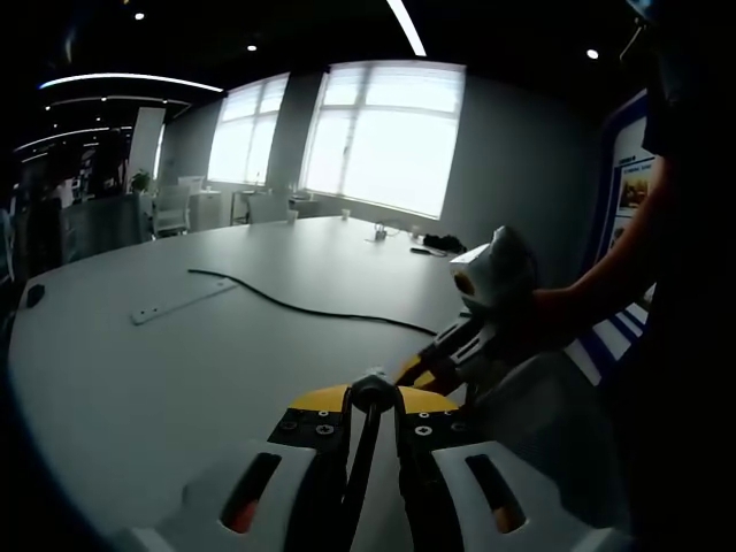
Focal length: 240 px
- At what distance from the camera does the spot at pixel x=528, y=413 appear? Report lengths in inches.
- 9.3 in
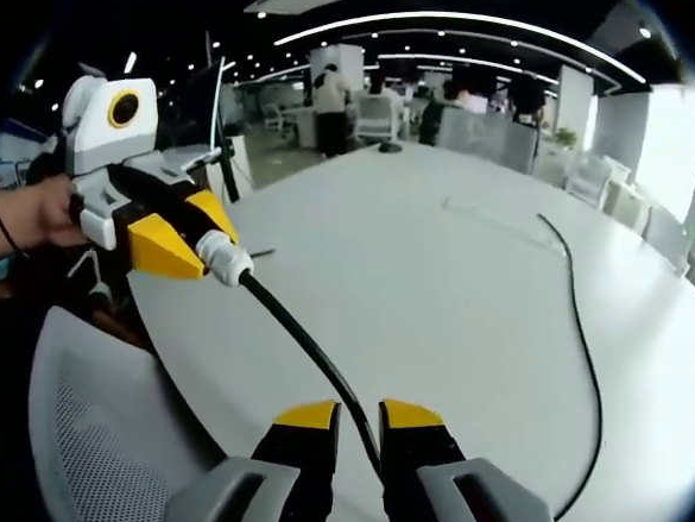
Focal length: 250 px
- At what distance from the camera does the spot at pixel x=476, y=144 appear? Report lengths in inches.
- 36.3 in
